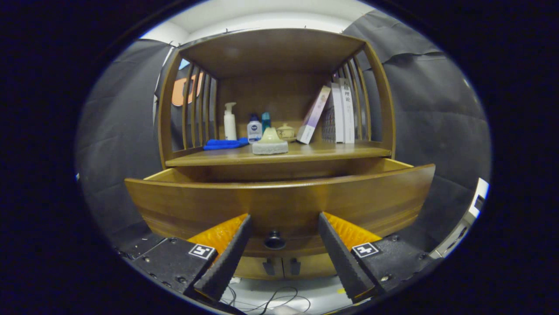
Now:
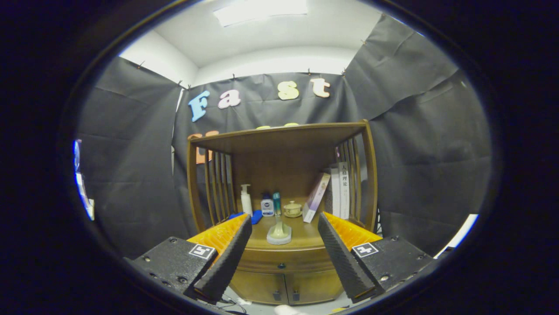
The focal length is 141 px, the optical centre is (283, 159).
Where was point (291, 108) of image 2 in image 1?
hidden
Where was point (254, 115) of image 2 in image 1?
hidden
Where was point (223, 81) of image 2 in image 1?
[215, 39]
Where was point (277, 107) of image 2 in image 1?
hidden
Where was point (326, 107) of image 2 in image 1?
hidden
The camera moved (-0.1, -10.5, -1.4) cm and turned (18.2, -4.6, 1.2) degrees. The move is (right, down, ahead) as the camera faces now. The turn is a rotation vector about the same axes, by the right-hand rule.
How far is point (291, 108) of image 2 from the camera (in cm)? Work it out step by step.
Same point in image 1: hidden, so can't triangulate
Depth ≈ 92.0 cm
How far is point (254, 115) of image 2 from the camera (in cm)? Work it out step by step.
Same point in image 1: hidden, so can't triangulate
Depth ≈ 90.1 cm
